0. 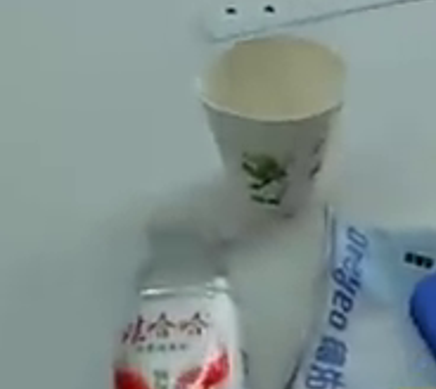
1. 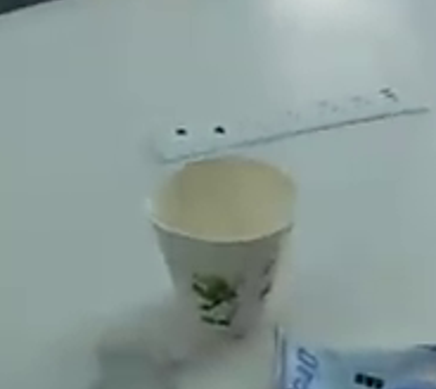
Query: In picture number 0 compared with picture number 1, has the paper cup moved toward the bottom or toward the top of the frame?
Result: Toward the top.
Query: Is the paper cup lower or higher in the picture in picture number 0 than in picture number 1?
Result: Higher.
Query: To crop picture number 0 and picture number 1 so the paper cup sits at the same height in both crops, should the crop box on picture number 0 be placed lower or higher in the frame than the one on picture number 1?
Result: Higher.
